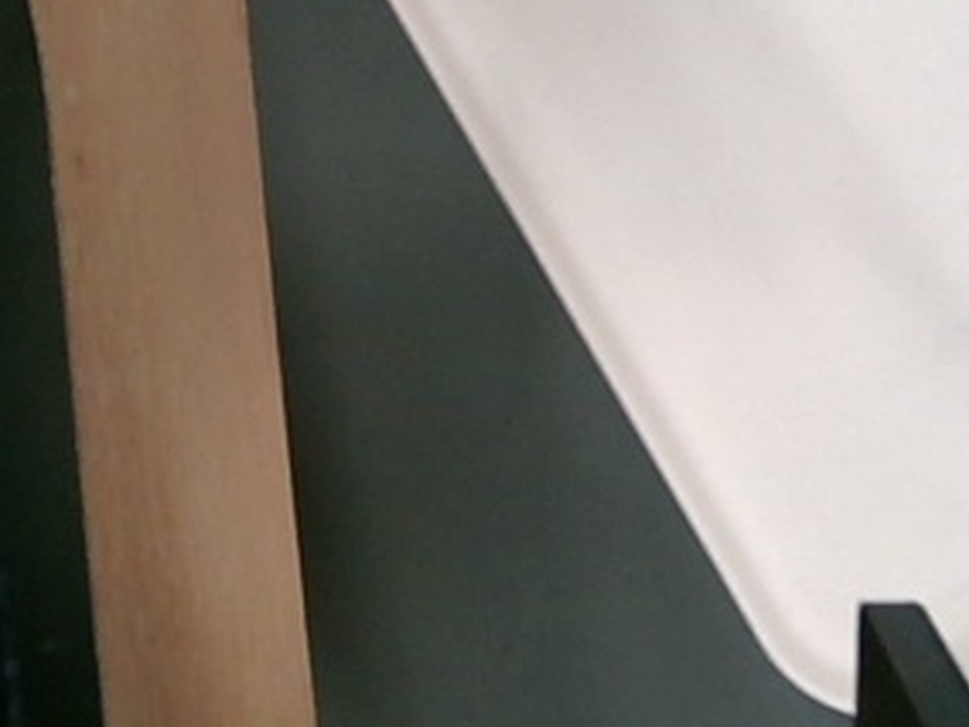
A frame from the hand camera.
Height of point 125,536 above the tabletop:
0.210 m.
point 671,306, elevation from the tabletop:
0.000 m.
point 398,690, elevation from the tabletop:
0.000 m.
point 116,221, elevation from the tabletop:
0.199 m.
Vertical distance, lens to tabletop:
0.364 m.
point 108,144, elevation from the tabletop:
0.198 m.
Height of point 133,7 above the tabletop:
0.187 m.
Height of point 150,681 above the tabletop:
0.210 m.
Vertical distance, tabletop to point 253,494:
0.176 m.
